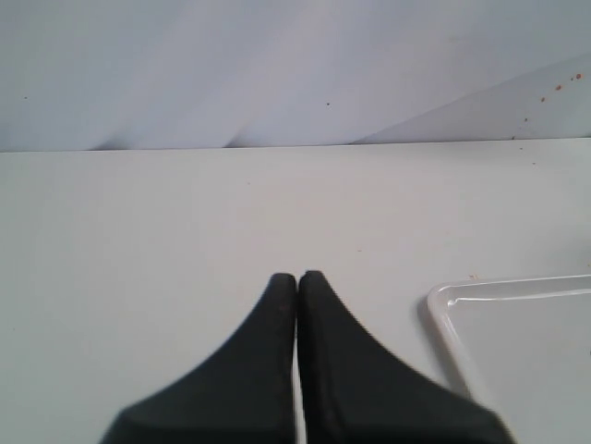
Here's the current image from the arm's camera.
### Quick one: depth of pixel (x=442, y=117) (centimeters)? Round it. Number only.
68

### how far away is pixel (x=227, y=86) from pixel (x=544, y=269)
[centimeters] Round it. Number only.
44

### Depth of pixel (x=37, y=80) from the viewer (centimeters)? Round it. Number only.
61

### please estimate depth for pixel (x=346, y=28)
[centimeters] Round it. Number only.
59

